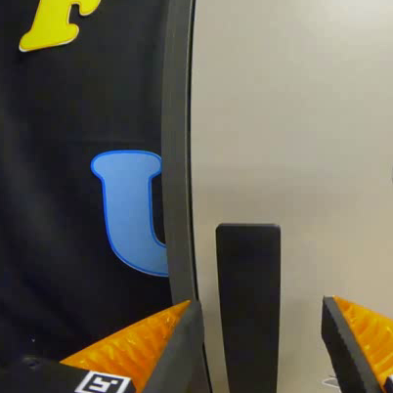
From the lens, point (103, 320) is about 0.74 meters away.
The estimated depth of point (78, 116) from the camera is 0.69 meters.
In camera coordinates, point (29, 305) has a depth of 0.76 meters.
The real-world distance between point (1, 277) and point (143, 50) is approximately 0.78 meters.
Along the camera's viewing axis, point (143, 50) is 0.66 meters out.
